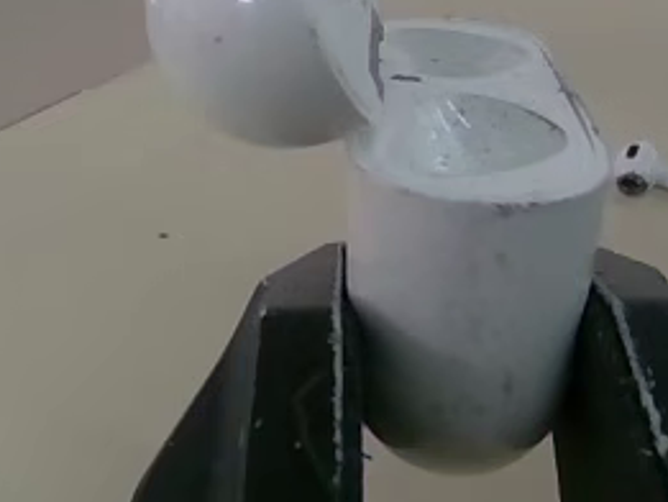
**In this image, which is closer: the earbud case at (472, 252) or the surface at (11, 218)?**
the earbud case at (472, 252)

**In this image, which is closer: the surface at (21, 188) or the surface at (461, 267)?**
the surface at (461, 267)

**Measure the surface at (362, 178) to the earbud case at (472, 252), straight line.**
around 0.010 metres

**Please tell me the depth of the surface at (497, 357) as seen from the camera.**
around 0.077 metres

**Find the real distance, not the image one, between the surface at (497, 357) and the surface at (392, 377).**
around 0.009 metres

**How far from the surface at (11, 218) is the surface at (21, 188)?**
around 0.019 metres

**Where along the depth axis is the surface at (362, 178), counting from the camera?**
around 0.075 metres

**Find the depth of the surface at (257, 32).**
around 0.067 metres

